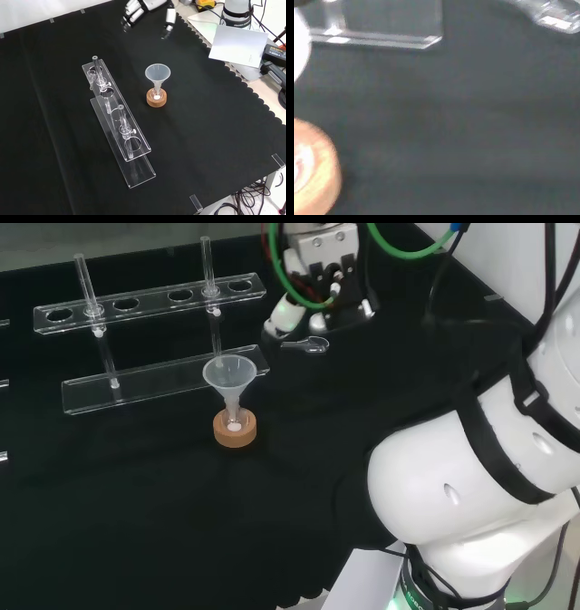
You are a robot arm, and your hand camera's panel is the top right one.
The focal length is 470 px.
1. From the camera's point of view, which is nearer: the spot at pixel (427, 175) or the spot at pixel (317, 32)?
the spot at pixel (427, 175)
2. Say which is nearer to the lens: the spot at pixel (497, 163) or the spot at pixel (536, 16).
the spot at pixel (497, 163)
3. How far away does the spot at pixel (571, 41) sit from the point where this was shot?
45.8 centimeters
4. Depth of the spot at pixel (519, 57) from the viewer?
44.0 centimeters
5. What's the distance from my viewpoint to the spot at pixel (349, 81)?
40.8 centimeters
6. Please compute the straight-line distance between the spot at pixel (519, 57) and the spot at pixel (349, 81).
15.7 centimeters
